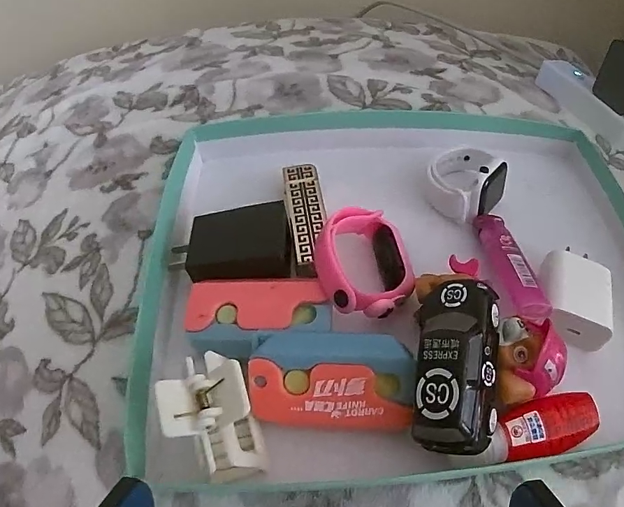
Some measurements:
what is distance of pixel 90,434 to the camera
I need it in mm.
186 mm

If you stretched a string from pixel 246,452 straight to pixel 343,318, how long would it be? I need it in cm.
8.7 cm

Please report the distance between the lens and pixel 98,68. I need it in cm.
46.6 cm

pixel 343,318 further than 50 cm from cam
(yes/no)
no

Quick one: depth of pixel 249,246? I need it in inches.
8.4 in

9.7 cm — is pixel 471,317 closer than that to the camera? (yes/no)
no

